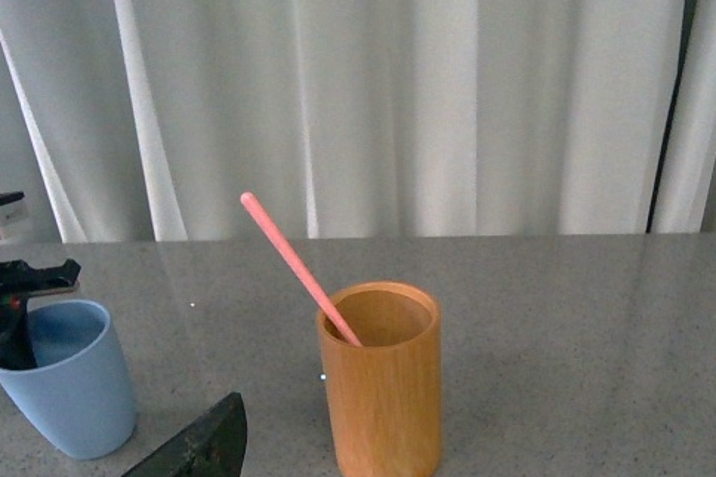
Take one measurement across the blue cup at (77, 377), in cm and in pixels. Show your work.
True size ~ 7.7 cm
Edges: (26, 416), (118, 347)
Size in pixels = sqrt((118 - 26)**2 + (416 - 347)**2) = 115 px
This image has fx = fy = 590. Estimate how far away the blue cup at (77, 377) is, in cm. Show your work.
Distance from the camera = focal length * true size / size in pixels = 590 * 7.7 / 115 = 39.5 cm
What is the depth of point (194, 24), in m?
0.63
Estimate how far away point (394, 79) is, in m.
0.69
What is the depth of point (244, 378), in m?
0.52
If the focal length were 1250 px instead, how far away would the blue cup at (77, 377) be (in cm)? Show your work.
Distance from the camera = focal length * true size / size in pixels = 1250 * 7.7 / 115 = 83.7 cm
